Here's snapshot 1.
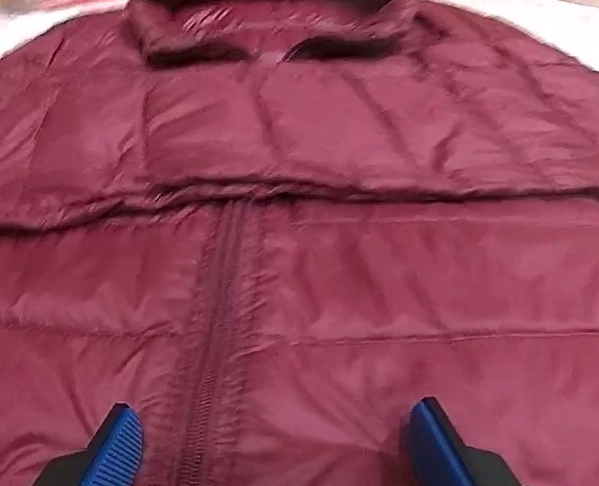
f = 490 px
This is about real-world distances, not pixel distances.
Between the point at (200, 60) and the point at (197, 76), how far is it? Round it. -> 4 cm
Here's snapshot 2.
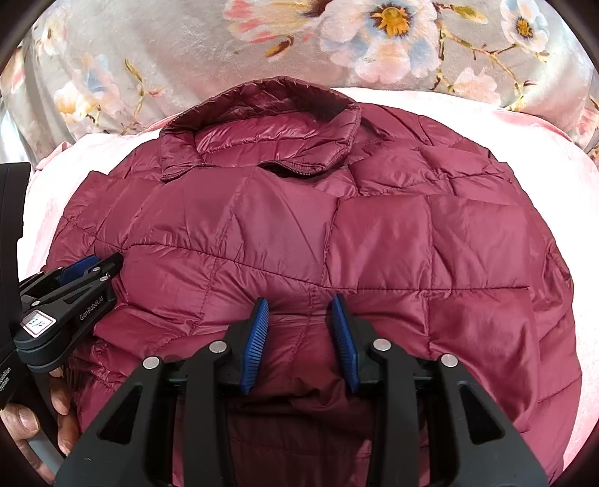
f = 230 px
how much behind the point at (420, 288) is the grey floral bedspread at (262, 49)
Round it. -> 17 cm
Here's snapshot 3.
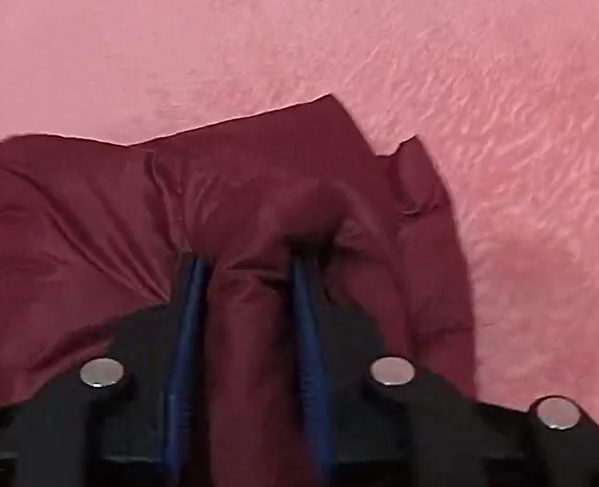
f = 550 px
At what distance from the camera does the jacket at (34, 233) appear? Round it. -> 14 cm
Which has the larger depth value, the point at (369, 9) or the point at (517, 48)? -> the point at (369, 9)
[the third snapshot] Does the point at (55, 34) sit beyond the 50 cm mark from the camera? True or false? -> false
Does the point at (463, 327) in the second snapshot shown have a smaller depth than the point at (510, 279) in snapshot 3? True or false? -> true
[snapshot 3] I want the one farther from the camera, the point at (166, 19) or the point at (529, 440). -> the point at (166, 19)
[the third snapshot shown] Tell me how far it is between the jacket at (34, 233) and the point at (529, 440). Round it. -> 13 cm
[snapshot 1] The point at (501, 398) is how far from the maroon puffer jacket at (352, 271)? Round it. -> 6 cm
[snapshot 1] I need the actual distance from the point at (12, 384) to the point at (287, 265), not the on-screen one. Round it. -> 10 cm
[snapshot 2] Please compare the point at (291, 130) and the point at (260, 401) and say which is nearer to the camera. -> the point at (260, 401)
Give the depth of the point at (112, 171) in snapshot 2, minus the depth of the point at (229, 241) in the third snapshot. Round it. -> 13 cm
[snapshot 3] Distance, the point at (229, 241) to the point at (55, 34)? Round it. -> 27 cm
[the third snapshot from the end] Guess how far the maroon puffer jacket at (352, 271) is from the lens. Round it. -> 16 cm
